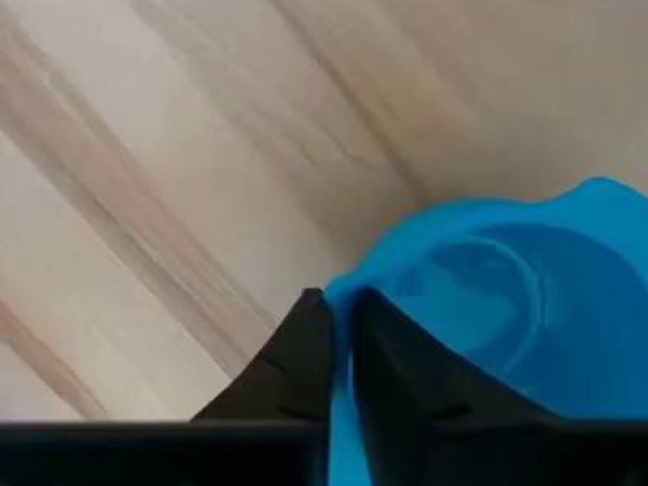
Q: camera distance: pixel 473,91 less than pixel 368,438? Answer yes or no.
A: No.
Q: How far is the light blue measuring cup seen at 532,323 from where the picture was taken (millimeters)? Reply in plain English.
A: The distance between the lens and the light blue measuring cup seen at 532,323 is 132 millimetres.
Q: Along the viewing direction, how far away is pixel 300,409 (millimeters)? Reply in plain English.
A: The distance between the camera and pixel 300,409 comes out to 61 millimetres.
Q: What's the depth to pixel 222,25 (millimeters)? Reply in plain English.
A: The z-distance from the camera to pixel 222,25 is 114 millimetres.
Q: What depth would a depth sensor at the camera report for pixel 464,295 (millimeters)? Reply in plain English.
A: The camera is separated from pixel 464,295 by 131 millimetres.
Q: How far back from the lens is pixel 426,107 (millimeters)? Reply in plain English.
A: The distance between the lens and pixel 426,107 is 118 millimetres.
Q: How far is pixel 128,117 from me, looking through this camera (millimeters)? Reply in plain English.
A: Judging by eye, pixel 128,117 is 122 millimetres from the camera.
